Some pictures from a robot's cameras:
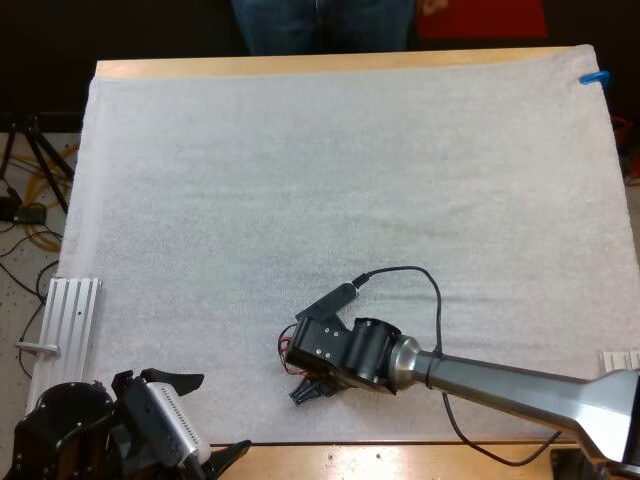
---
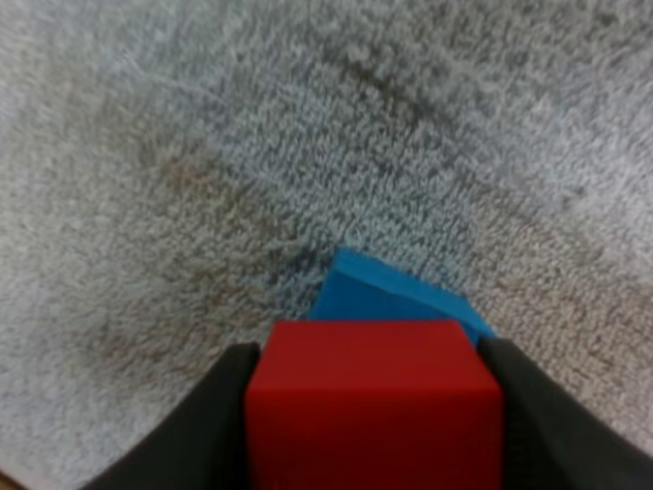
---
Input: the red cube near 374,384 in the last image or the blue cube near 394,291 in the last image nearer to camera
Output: the red cube
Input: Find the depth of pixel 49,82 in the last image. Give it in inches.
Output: about 6.9 in
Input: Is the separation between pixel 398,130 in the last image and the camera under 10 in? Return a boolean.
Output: true
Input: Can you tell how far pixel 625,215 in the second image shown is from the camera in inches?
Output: about 6.6 in
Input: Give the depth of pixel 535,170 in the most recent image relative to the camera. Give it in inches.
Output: about 6.6 in
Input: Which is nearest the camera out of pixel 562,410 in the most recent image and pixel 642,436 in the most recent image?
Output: pixel 562,410 in the most recent image
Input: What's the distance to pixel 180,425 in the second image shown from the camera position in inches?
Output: about 3.6 in
